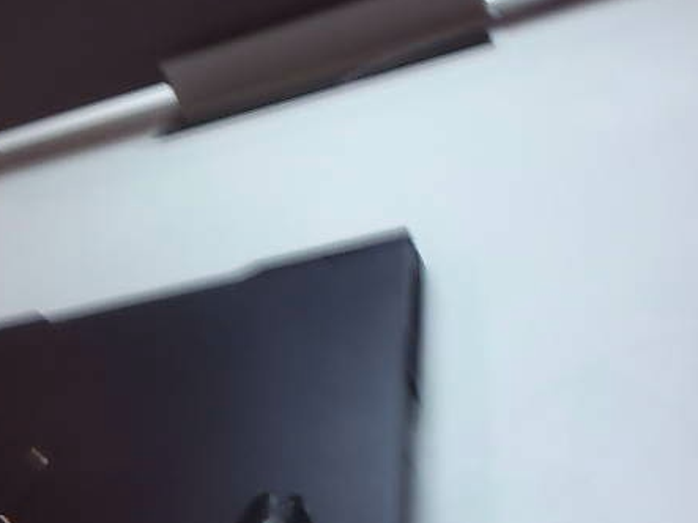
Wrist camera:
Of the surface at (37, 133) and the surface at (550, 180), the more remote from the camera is the surface at (37, 133).
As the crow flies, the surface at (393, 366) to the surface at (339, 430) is 1.5 inches.
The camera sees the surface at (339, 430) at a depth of 11.6 inches.
